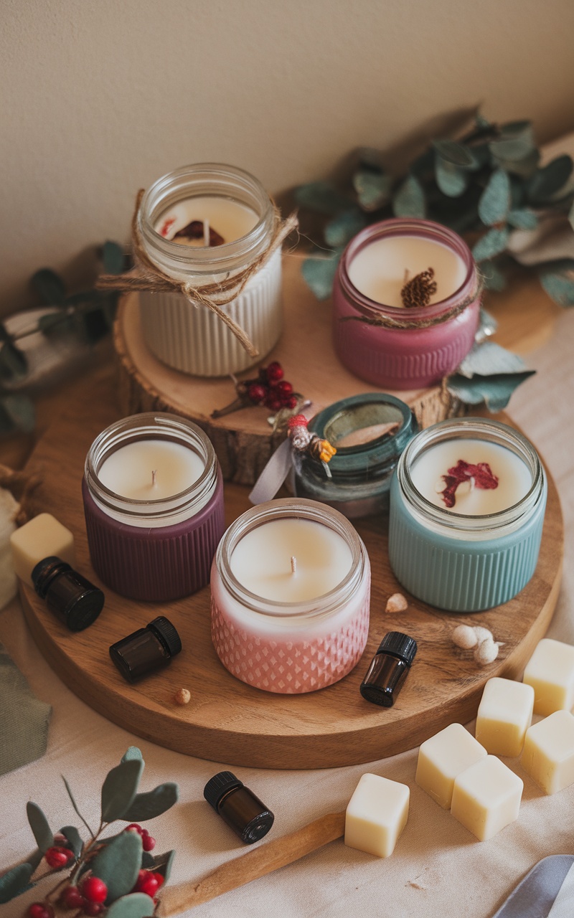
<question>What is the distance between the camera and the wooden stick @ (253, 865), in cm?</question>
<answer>79.5 cm or so.</answer>
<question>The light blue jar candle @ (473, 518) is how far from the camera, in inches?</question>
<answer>32.6 in.</answer>
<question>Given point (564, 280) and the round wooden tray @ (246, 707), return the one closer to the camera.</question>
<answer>The round wooden tray @ (246, 707) is in front.</answer>
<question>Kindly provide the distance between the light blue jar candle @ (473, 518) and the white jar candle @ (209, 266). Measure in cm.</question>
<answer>Close to 20.2 cm.</answer>
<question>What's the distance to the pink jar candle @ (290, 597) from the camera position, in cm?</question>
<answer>It's 81.6 cm away.</answer>
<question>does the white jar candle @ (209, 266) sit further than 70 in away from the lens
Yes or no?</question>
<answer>no</answer>
